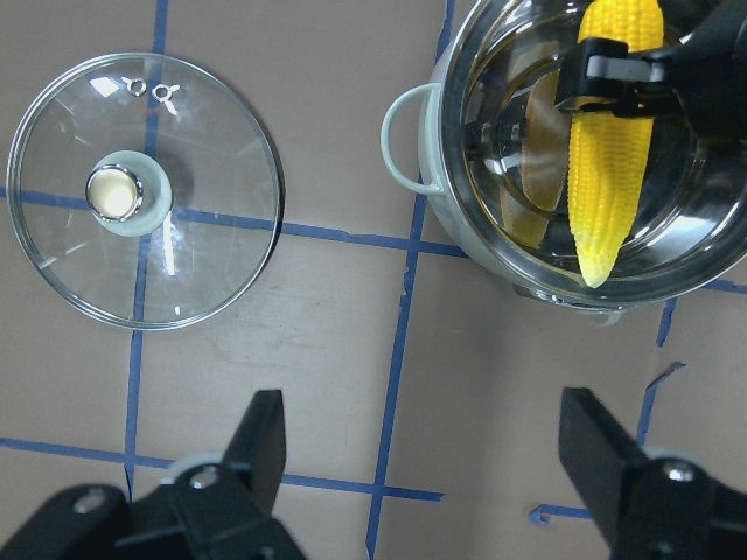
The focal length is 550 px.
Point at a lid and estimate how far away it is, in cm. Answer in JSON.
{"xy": [146, 177], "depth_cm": 43.1}
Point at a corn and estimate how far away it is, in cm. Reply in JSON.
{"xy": [608, 158], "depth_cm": 32.7}
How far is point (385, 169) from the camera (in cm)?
47.8
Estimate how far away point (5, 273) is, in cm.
49.1
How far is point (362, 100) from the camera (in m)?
0.469
